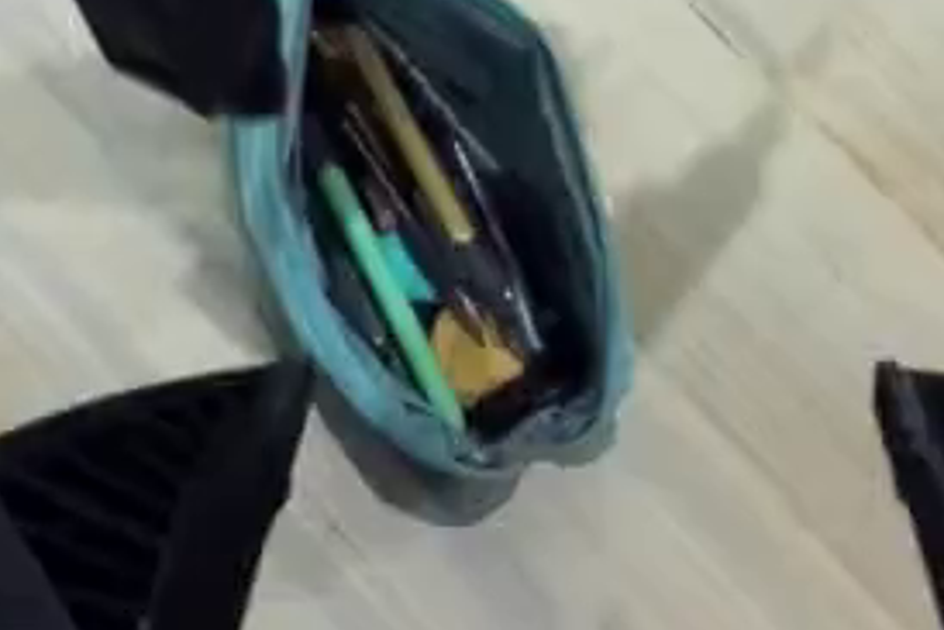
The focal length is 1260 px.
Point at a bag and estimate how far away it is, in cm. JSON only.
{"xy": [446, 18], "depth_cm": 46.0}
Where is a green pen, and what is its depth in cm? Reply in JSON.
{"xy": [339, 191], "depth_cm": 47.5}
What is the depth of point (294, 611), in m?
0.454
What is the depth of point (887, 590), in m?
0.498
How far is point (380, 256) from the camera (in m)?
0.471
